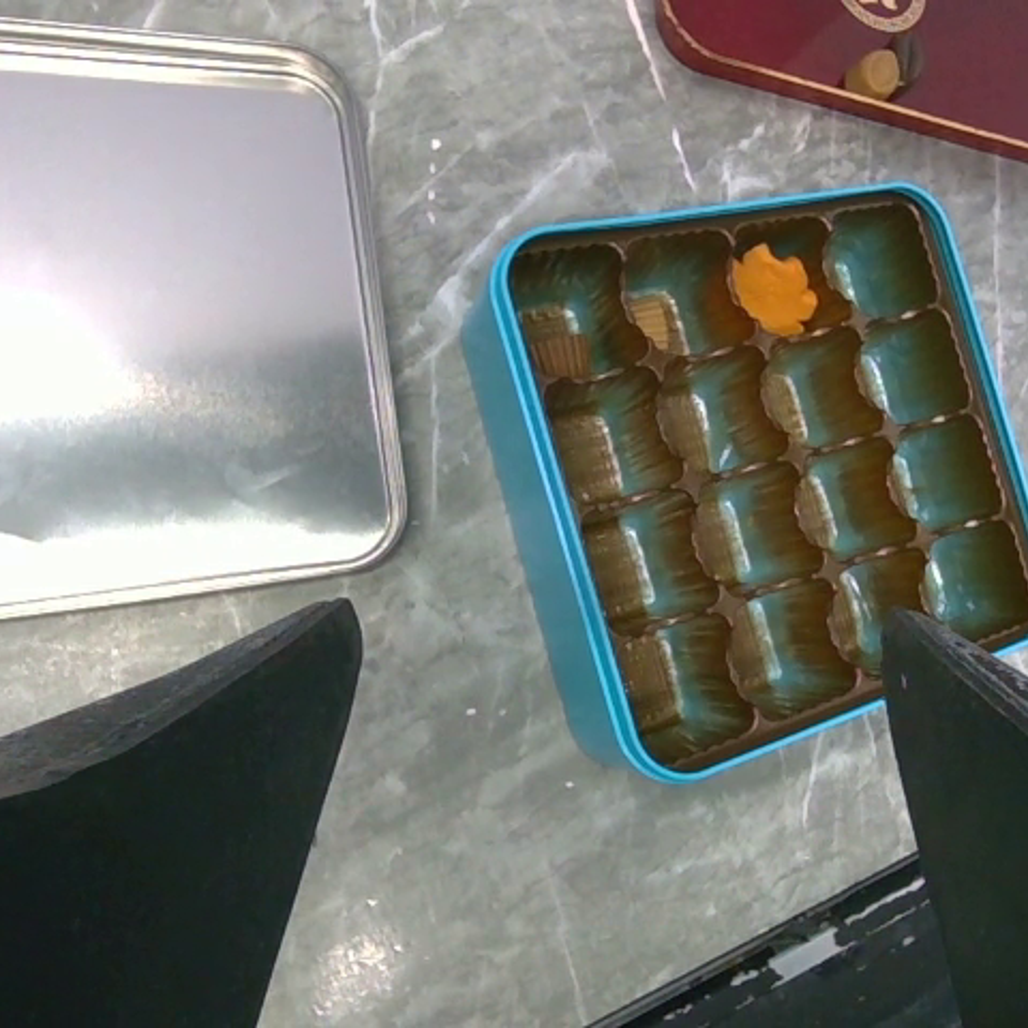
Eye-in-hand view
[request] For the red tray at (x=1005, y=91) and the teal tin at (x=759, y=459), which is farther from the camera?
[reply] red tray
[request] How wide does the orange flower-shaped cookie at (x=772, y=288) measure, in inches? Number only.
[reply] 1.3
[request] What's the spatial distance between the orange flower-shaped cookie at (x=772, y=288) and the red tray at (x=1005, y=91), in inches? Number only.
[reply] 8.3
